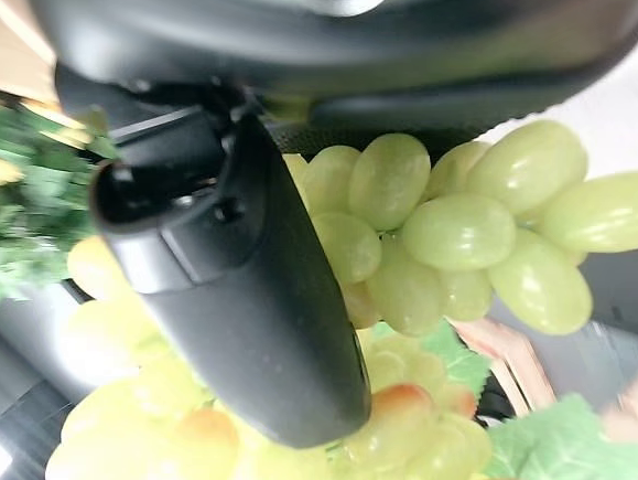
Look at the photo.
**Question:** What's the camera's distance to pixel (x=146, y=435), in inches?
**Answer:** Approx. 3.8in

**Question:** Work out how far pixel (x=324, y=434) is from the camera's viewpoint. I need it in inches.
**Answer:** Approx. 3.5in

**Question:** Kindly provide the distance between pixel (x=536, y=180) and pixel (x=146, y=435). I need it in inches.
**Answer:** Approx. 5.1in

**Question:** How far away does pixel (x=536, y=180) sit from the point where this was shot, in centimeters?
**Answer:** Approx. 8.6cm

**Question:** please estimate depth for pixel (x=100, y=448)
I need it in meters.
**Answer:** Approx. 0.095m

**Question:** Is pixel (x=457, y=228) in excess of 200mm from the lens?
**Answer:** No

